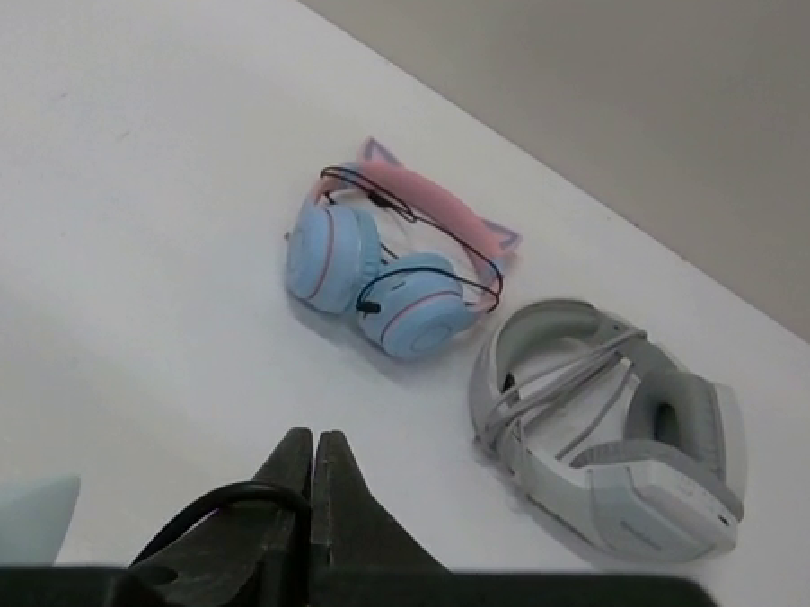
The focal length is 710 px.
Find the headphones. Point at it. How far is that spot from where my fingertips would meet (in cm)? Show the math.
Where the fingertips would meet: pixel (314, 446), depth ≈ 14.9 cm
Headphones: pixel (652, 496), depth ≈ 45.1 cm
Ahead = object depth − fingertip depth = 45.1 − 14.9 = 30.2 cm
Right of the fingertips ≈ 20.5 cm
Down from the fingertips ≈ 7.1 cm
Total distance = √(ahead² + right² + down²) = √(30.2² + 20.5² + 7.1²) = 37.2 cm
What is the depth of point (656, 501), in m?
0.45
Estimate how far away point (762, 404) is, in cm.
66.5
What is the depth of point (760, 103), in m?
0.62
